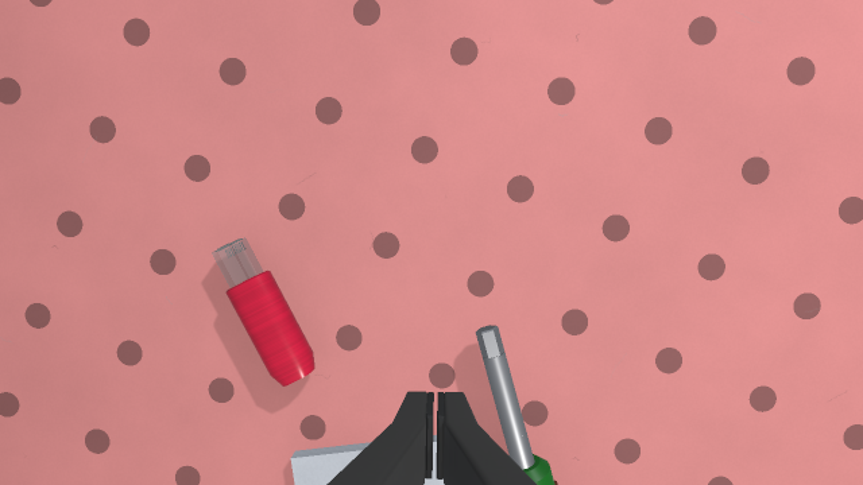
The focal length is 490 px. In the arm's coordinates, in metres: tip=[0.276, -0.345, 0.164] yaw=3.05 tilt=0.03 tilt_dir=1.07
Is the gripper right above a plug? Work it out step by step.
Plug: at (264, 314)
Spot straight below the gripper: (438, 340)
Error right in the image: about -0.063 m
Error up in the image: about 0.011 m
Image right, in the arm's axes = (cos(yaw), sin(yaw)) = (cos(3.05), sin(3.05)) = (-0.996, 0.091)
Image up, in the arm's axes = (-sin(yaw), cos(yaw)) = (-0.091, -0.996)
Move = error right * image right + error up * image up = -0.063 * (-0.996, 0.091) + 0.011 * (-0.091, -0.996) = (0.062, -0.017) m
New position = tip + move = (0.276, -0.345) + (0.062, -0.017) = (0.338, -0.362) m
Distance to move = sqrt(0.062^2 + (-0.017)^2) = 0.064 m
Lined up (within 0.02 m)? 0.064 >= 0.02, so no
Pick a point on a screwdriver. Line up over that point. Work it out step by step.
Screwdriver: at (510, 407)
Spot straight below the gripper: (438, 340)
Error right in the image: about 0.026 m
Error up in the image: about -0.021 m
Image right, in the arm's axes = (cos(yaw), sin(yaw)) = (cos(3.05), sin(3.05)) = (-0.996, 0.091)
Image up, in the arm's axes = (-sin(yaw), cos(yaw)) = (-0.091, -0.996)
Move = error right * image right + error up * image up = 0.026 * (-0.996, 0.091) + (-0.021) * (-0.091, -0.996) = (-0.024, 0.023) m
New position = tip + move = (0.276, -0.345) + (-0.024, 0.023) = (0.252, -0.322) m
Distance to move = sqrt((-0.024)^2 + 0.023^2) = 0.033 m
Lined up before the move (within 0.02 m)? 0.033 >= 0.02, so no
